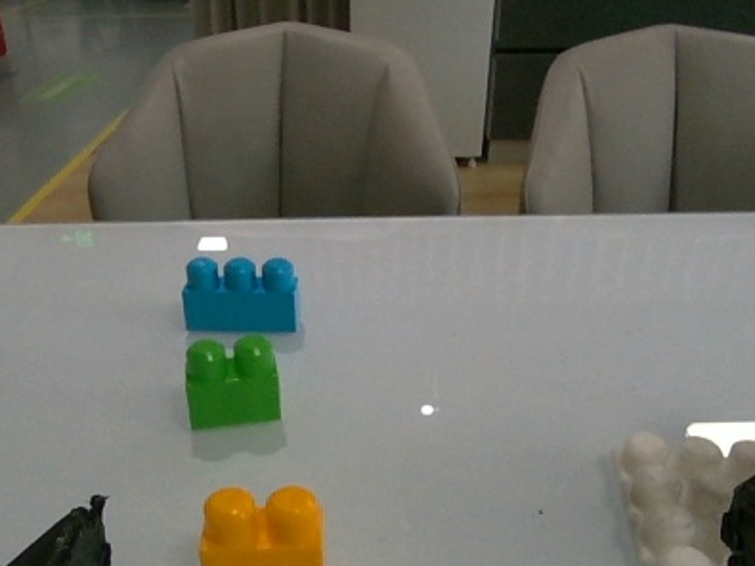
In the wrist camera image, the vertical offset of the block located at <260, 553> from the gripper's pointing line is twenty-two centimetres down.
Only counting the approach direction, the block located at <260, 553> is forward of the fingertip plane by twenty centimetres.
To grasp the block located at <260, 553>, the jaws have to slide left.
